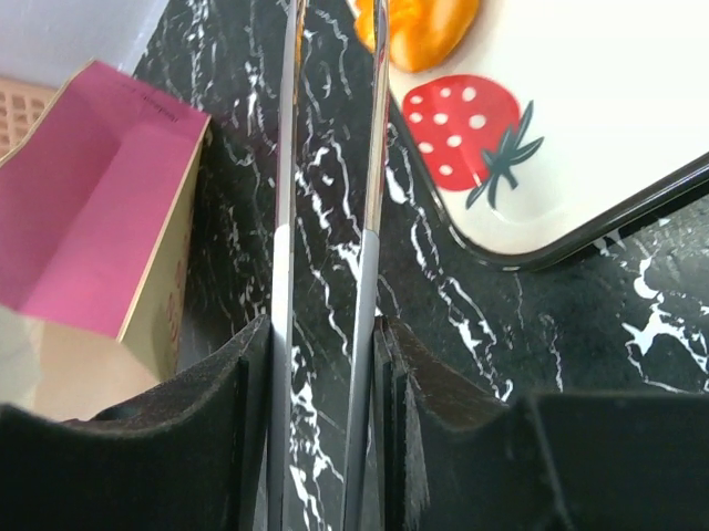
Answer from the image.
If you counted objects on each side of the photo's vertical midline, which side's count, left or right, would leave out the paper bag at pixel [58, 237]?
Answer:
right
If this photo were cut into a left photo and a right photo, which one, left or right, would the strawberry-print tray at pixel [596, 100] mostly be missing from?
Answer:
left
